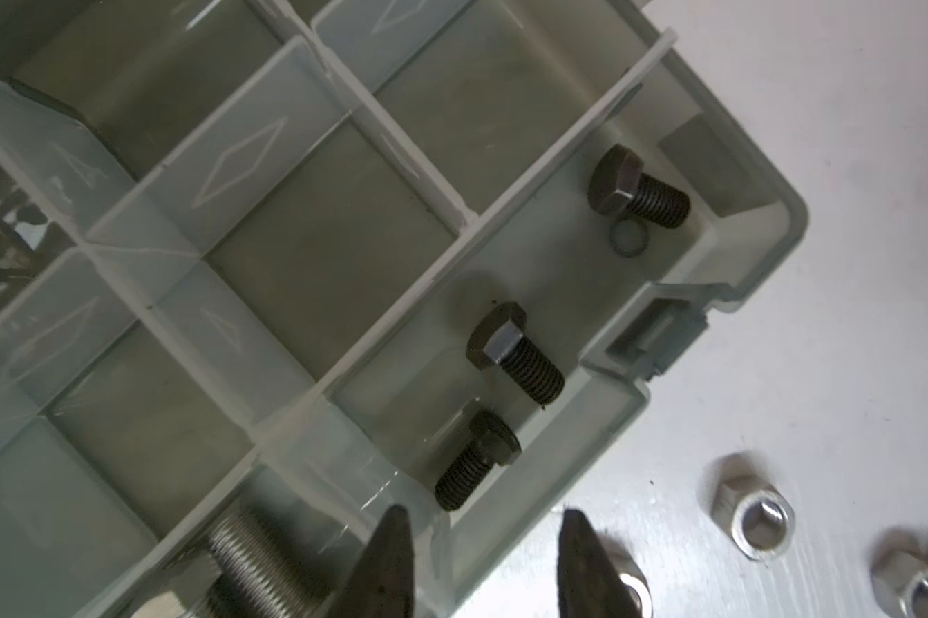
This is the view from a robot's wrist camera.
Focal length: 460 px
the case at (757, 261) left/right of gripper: right
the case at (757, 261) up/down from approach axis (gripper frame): up: 3.0cm
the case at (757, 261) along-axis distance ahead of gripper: 5.8cm
